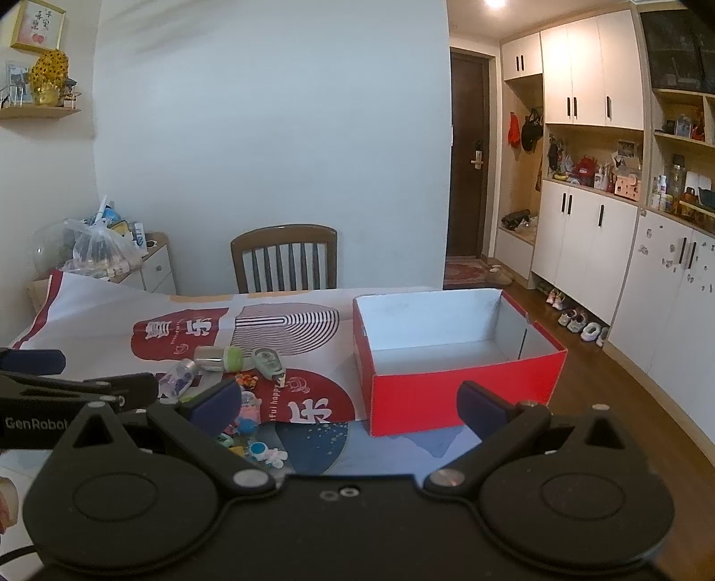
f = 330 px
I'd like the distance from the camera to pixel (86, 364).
~20.9 inches.

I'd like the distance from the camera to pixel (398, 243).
~58.7 inches.

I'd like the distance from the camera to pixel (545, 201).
~86.7 inches.

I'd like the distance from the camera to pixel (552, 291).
~91.5 inches.

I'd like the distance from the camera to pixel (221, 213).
~51.9 inches.

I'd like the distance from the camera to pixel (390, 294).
~21.8 inches.

